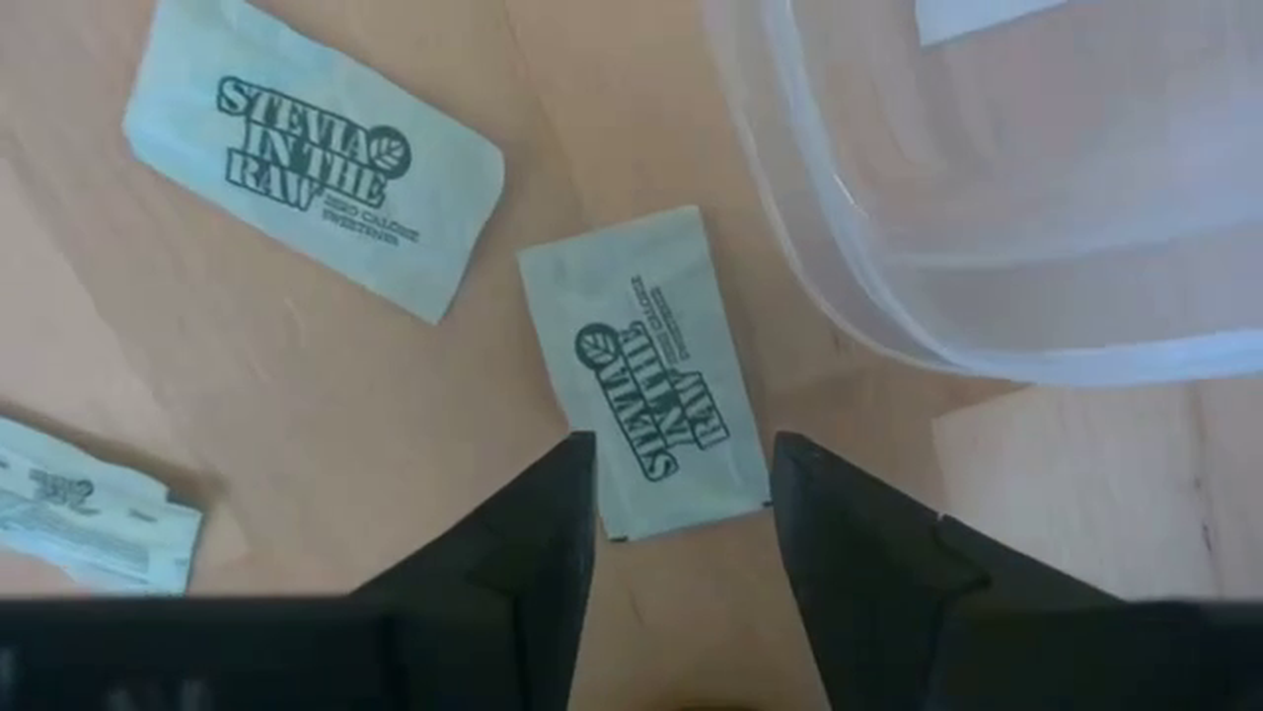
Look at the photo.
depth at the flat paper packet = 11.8 cm
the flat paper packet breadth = 3.4 cm
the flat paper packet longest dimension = 6.0 cm
